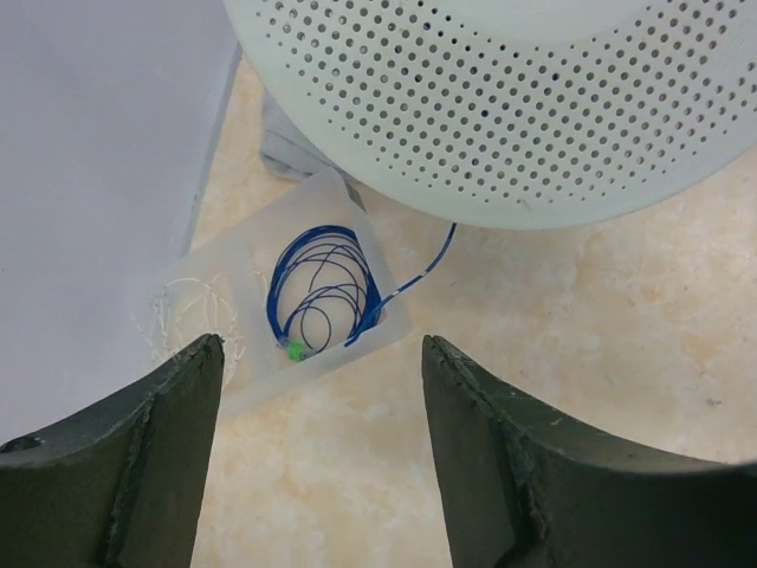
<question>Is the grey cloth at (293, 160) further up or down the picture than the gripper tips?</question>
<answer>up</answer>
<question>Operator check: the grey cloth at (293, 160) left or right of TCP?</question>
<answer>left</answer>
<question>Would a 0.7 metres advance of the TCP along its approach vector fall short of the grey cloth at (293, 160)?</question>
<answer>no</answer>
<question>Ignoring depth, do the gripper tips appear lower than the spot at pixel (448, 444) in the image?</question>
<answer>no</answer>
